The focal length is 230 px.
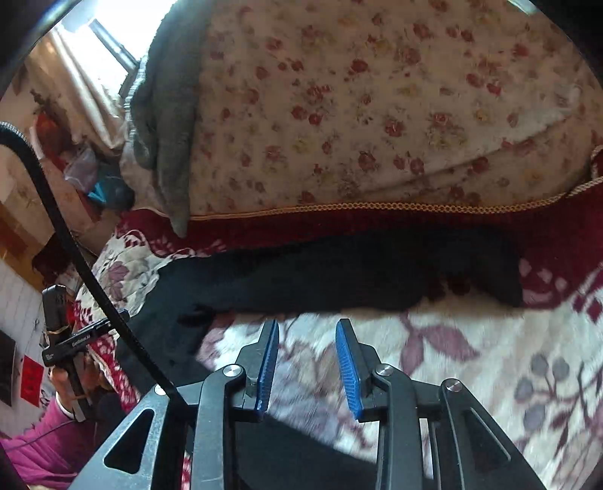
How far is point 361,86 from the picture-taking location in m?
0.232

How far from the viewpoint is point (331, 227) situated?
34.0 centimetres

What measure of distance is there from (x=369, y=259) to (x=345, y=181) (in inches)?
4.79

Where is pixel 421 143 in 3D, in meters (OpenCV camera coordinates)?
(0.143, -0.150, 0.227)

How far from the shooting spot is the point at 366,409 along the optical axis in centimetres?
6.3

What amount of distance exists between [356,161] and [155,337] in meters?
0.408

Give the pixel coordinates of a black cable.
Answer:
(75, 249)

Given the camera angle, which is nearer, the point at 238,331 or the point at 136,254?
the point at 238,331

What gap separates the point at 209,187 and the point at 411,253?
0.421m

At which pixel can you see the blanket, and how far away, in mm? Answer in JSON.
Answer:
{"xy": [471, 358], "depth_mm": 149}

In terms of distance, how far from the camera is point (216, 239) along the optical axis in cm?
49.0

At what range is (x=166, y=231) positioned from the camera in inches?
24.12

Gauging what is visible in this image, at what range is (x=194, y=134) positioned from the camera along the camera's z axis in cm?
41.7

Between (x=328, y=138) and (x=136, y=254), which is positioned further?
(x=136, y=254)

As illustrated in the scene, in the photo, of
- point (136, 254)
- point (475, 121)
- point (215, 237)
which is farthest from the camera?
point (136, 254)

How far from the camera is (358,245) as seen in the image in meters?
0.281

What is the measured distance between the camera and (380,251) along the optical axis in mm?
260

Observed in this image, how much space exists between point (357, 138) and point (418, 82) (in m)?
0.119

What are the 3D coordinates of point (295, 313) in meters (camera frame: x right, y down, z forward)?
(-0.009, 0.052, 0.256)

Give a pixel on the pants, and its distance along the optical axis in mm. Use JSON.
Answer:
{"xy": [339, 271], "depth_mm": 267}
